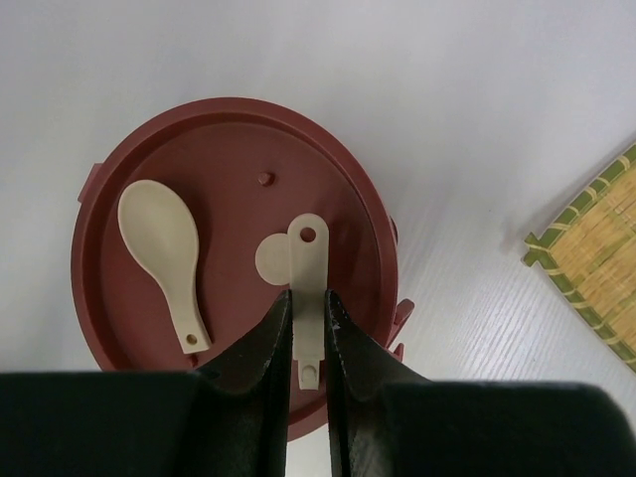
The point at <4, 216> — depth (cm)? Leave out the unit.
38.1

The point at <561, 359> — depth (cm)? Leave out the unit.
28.9

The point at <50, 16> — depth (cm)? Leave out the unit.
36.0

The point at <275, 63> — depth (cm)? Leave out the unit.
32.0

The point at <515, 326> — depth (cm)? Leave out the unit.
29.4

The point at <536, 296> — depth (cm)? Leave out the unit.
29.0

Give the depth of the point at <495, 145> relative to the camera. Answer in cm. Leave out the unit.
29.1

